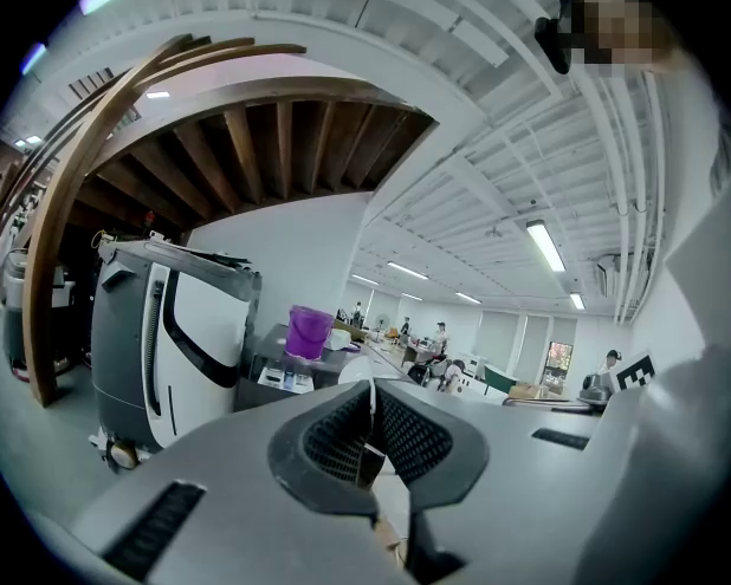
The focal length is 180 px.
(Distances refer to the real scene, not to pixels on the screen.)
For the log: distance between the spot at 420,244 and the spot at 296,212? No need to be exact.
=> approximately 2.4 m
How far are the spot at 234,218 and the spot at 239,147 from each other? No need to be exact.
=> approximately 0.9 m
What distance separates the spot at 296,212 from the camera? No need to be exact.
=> approximately 1.8 m
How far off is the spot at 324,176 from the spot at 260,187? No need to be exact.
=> approximately 0.6 m
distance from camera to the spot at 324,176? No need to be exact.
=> approximately 1.6 m
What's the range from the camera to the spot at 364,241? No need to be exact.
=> approximately 4.1 m
